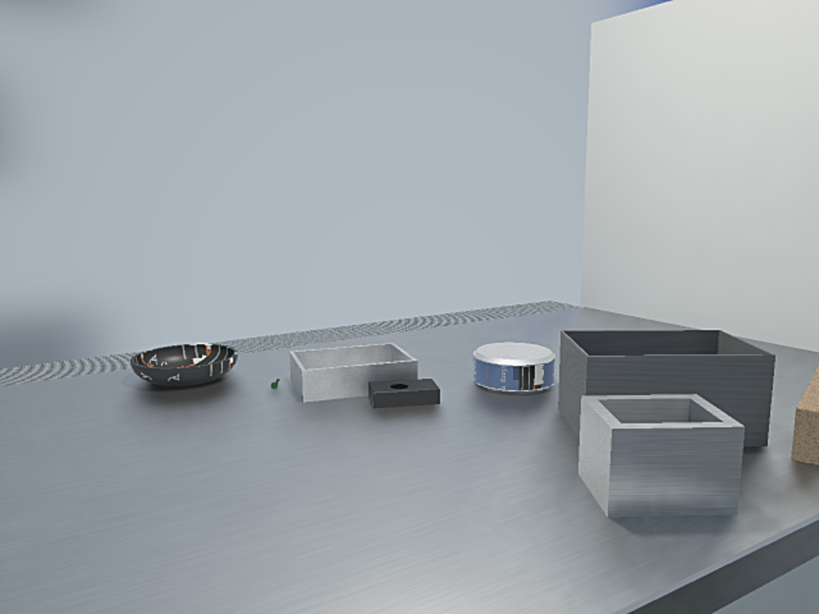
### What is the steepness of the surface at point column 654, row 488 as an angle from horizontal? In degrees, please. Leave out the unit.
90

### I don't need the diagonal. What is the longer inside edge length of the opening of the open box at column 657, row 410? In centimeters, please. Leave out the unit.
6.5

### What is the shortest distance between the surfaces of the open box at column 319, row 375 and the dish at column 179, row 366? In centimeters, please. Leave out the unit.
6.2

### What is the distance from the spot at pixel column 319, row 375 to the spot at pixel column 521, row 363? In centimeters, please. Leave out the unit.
19.8

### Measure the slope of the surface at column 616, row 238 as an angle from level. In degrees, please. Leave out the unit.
90

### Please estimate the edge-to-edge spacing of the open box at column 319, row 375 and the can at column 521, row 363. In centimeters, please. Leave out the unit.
6.1

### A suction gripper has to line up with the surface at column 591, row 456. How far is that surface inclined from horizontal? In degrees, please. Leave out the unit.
90

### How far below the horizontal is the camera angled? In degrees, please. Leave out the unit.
10

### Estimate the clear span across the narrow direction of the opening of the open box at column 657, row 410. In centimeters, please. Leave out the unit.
4.8

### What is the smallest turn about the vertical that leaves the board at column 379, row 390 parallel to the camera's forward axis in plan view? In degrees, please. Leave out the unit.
80

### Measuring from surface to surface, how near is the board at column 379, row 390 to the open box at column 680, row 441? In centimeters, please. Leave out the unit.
18.3

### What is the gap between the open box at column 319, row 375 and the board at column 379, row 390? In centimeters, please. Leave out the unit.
0.4

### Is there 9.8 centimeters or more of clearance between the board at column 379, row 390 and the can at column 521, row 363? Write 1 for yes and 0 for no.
0

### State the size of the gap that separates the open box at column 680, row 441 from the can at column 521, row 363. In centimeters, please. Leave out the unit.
18.4

